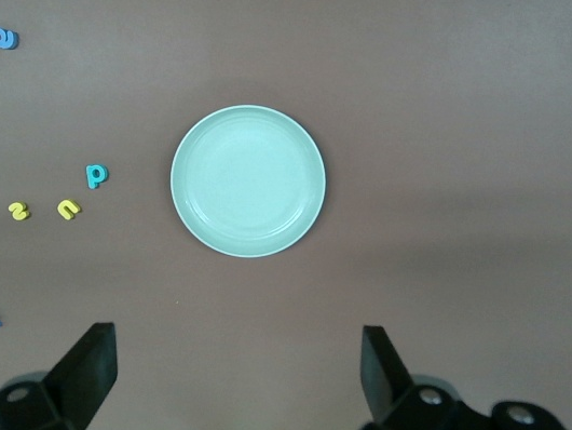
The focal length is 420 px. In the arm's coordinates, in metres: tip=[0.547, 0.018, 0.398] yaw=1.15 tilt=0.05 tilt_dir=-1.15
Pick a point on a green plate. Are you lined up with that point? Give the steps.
Green plate: pixel (248, 180)
Going straight down, the gripper lands at: (269, 182)
Gap right in the image ≈ -0.026 m
Gap up in the image ≈ 0.002 m
Image right, in the arm's axes = (cos(yaw), sin(yaw)) = (cos(1.15), sin(1.15)) = (0.408, 0.913)
Image up, in the arm's axes = (-sin(yaw), cos(yaw)) = (-0.913, 0.408)
Move = gap right × image right + gap up × image up = -0.026 × (0.408, 0.913) + 0.002 × (-0.913, 0.408) = (-0.012, -0.023) m
Goal = tip + move = (0.547, 0.018) + (-0.012, -0.023) = (0.535, -0.005) m
Distance to move = √((-0.012)² + (-0.023)²) = 0.026 m
Lined up (within 0.02 m)? 0.026 ≥ 0.02, so no
